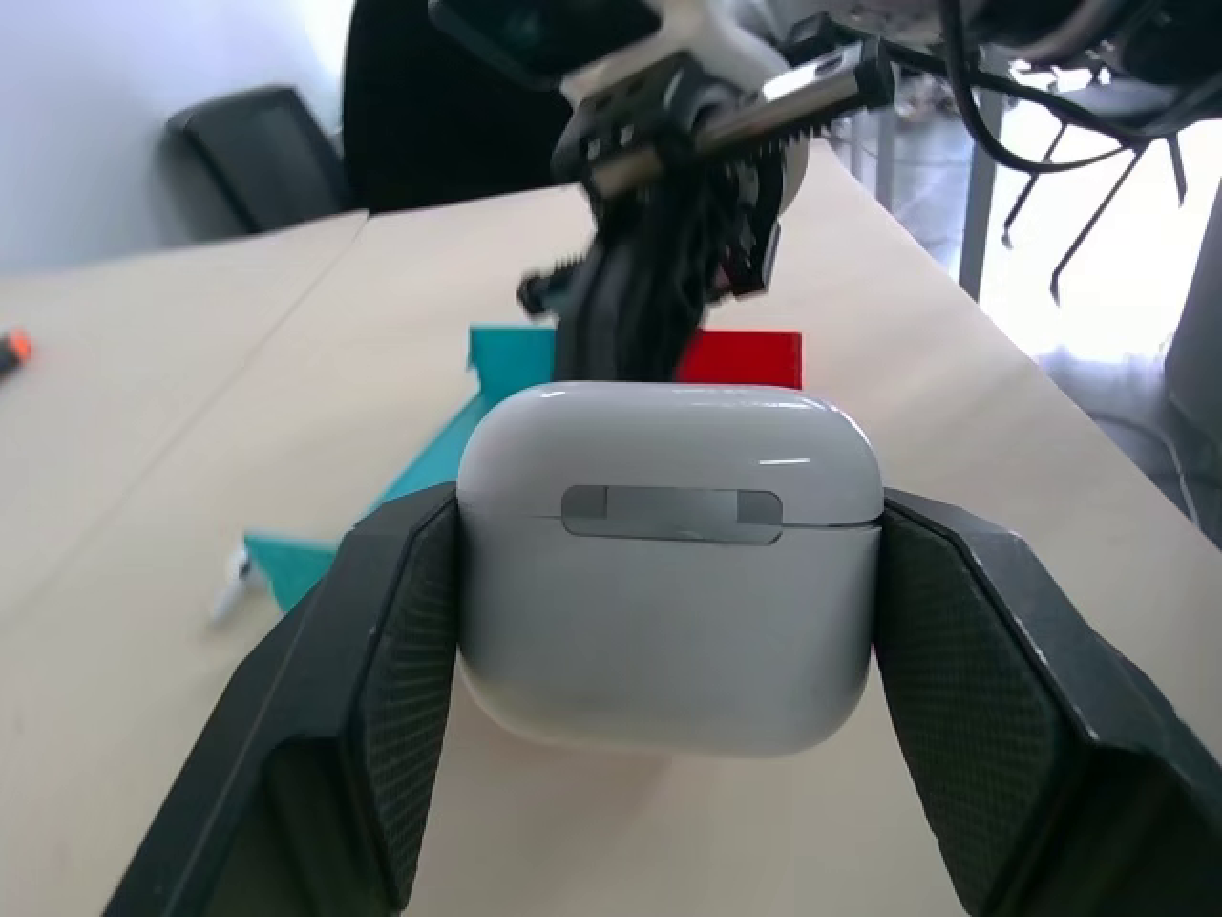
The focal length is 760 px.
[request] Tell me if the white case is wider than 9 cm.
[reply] no
